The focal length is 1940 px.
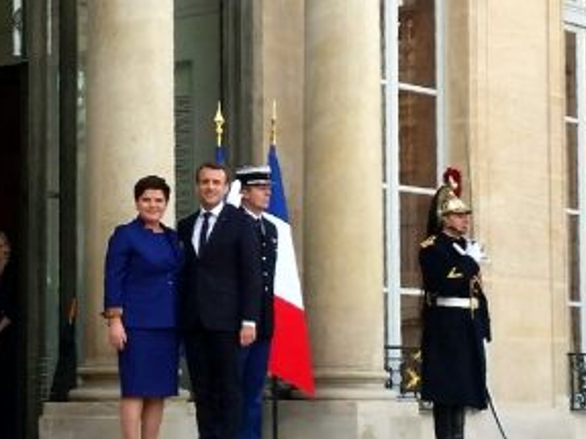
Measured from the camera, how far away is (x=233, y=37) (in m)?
14.6

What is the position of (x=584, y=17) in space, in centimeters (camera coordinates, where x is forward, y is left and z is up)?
(1761, -254, 177)

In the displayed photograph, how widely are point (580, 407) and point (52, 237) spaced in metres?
5.39

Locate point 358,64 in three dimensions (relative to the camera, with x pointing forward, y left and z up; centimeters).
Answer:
(1365, -44, 107)

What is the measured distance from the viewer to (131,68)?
12.0 m

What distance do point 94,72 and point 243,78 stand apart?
8.72 ft

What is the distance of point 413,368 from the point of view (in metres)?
15.0

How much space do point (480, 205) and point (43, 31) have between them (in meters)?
4.22

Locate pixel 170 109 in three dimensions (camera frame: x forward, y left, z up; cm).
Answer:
(1217, 77, 69)

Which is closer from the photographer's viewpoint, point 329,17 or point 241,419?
point 241,419

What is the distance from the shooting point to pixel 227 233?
34.7ft

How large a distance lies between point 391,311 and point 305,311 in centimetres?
197

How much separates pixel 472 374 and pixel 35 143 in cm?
344

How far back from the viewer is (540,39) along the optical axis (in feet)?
54.6

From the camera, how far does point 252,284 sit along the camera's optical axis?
10596 mm

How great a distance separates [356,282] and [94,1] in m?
2.76

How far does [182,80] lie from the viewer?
14725mm

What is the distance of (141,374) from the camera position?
412 inches

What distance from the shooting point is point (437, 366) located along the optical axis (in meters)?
12.0
